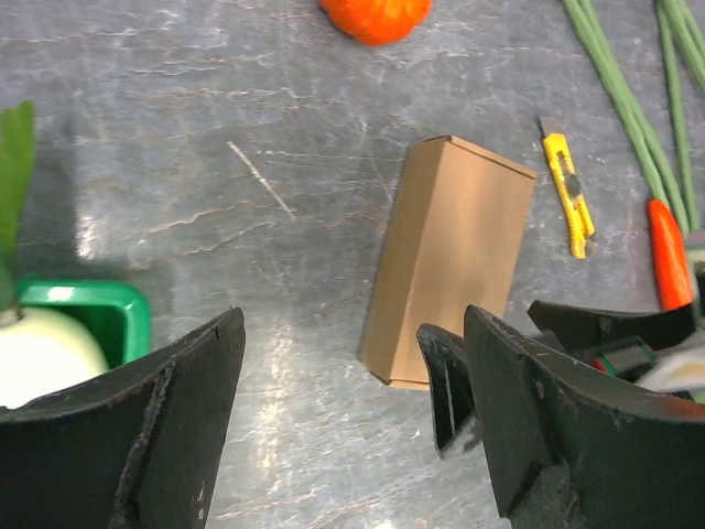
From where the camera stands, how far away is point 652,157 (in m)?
0.47

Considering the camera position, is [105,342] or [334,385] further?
[334,385]

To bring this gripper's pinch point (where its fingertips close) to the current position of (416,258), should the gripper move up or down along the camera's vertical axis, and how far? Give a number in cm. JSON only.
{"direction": "up", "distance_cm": 2.4}

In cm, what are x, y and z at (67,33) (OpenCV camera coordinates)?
(-17.0, -13.5, 25.0)

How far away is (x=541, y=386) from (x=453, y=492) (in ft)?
1.22

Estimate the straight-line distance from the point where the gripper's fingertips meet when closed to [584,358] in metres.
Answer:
0.09

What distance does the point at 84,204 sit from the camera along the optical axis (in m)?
0.26

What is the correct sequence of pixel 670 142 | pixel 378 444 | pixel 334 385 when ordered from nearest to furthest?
pixel 334 385, pixel 378 444, pixel 670 142

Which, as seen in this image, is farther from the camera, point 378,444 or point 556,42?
point 556,42

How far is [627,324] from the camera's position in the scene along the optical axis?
0.24 meters

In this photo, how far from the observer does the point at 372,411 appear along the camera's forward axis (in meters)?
0.36

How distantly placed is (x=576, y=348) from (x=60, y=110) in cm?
34.7

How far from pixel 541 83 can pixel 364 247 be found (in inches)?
9.18

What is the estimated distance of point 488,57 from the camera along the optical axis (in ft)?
1.22

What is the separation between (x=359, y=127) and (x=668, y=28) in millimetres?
375

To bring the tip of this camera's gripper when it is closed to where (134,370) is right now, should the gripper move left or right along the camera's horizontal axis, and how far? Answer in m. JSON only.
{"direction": "left", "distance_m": 0.046}

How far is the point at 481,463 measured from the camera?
416 millimetres

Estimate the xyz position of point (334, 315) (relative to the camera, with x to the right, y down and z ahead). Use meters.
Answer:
(-0.019, 0.039, 0.337)

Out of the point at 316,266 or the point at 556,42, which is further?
the point at 556,42

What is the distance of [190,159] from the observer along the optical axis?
0.929ft

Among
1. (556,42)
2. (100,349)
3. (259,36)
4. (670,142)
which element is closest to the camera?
(100,349)

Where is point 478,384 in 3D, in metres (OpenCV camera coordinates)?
(0.036, 0.036, 0.131)

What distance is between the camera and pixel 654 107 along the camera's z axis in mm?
466

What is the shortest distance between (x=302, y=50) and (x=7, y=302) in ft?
0.77

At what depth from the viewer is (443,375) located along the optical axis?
0.809 ft

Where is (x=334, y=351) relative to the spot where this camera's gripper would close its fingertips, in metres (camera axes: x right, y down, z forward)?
(-0.017, 0.048, 0.191)
